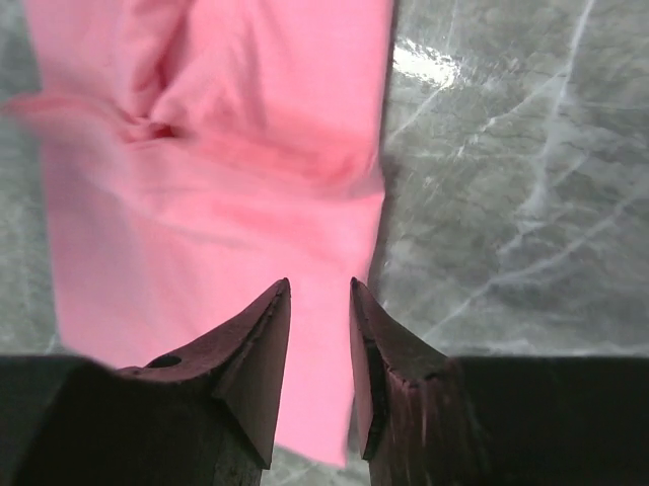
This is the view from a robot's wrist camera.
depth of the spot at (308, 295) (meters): 0.207
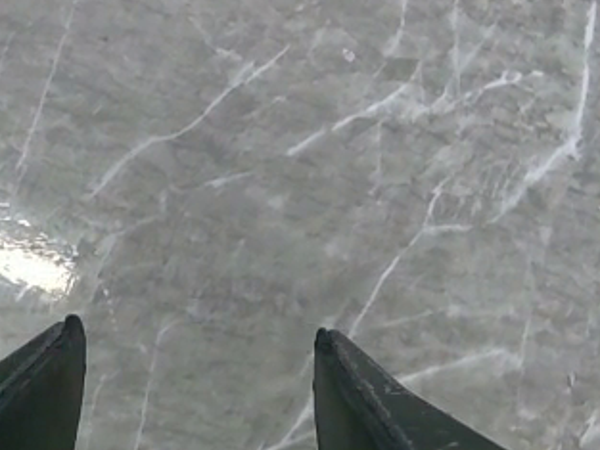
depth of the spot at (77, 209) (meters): 0.338
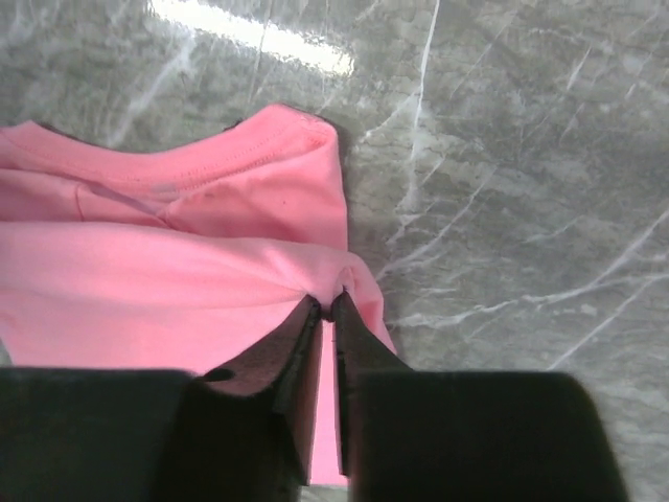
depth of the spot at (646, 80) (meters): 0.173
